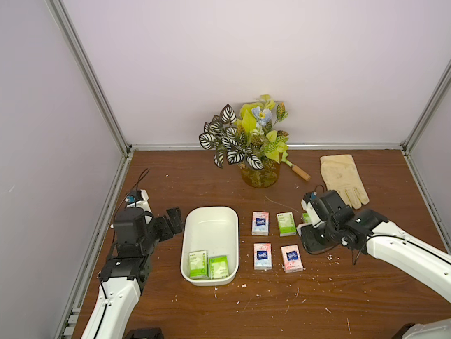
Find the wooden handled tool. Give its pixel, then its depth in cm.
(301, 173), 112.8 cm
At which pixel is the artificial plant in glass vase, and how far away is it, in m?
(251, 138), 0.945 m
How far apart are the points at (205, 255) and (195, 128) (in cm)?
39.4
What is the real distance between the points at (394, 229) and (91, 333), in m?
0.546
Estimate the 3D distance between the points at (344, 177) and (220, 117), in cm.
52.4
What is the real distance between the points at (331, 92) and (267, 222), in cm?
52.0
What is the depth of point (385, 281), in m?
0.883
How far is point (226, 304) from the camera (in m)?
0.846
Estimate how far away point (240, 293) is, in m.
0.862
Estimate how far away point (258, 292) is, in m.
0.858
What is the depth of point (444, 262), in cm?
47.6
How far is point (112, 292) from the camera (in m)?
0.531
